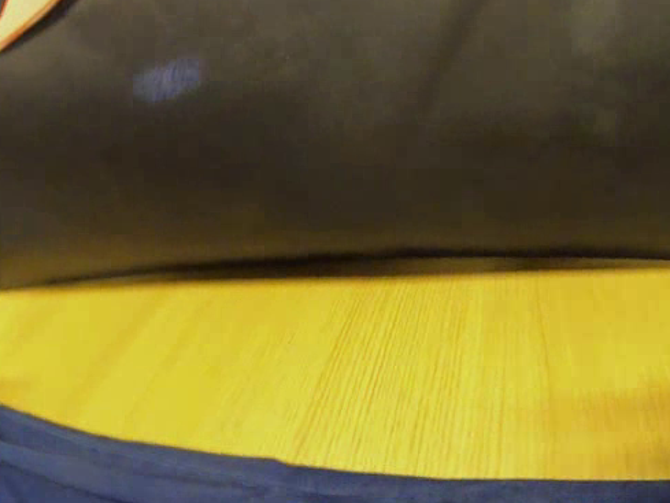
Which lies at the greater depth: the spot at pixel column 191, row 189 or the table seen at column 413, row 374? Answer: spot at pixel column 191, row 189
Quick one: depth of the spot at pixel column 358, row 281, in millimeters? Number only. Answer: 303
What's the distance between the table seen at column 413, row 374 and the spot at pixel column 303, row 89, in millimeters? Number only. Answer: 194
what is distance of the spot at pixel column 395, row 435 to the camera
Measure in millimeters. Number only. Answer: 195
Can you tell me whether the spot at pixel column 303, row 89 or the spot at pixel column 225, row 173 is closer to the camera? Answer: spot at pixel column 303, row 89
